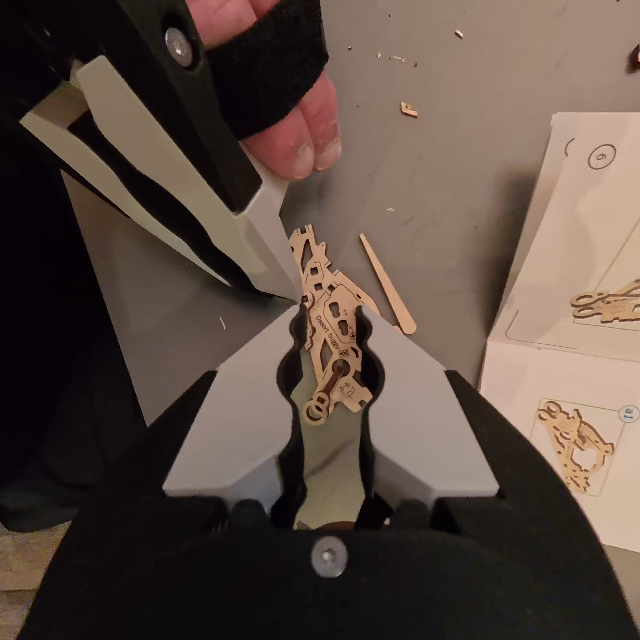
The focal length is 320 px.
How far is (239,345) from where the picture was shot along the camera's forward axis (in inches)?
7.06

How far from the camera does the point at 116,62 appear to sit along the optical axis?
0.068 metres

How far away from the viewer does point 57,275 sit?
0.214 m

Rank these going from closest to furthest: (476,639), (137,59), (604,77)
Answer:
(476,639) → (137,59) → (604,77)

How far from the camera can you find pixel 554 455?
0.139 metres

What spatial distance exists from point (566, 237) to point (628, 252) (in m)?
0.020

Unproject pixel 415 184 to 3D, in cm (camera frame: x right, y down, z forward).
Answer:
(4.5, -6.1, 14.7)

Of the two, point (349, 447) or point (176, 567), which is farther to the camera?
point (349, 447)

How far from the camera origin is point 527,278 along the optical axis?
11.7cm

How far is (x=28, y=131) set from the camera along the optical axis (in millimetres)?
110

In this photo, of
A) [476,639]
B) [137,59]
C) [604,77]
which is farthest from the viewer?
[604,77]

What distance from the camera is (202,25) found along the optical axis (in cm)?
8.0

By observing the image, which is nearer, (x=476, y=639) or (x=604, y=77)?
(x=476, y=639)

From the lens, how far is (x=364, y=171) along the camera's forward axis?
0.500 ft

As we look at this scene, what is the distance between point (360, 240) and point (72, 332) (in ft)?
0.670

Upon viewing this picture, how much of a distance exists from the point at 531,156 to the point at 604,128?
4.4 cm

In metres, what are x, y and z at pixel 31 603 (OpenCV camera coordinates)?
(-1.201, 1.194, 1.310)

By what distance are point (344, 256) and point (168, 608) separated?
14.0 centimetres

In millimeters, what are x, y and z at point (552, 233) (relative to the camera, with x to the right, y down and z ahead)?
(79, -29, 105)

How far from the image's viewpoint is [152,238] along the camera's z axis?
7.34 inches

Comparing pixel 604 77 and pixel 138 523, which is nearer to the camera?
pixel 138 523

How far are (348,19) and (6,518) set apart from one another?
0.415 meters

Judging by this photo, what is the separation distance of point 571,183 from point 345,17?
12.4cm
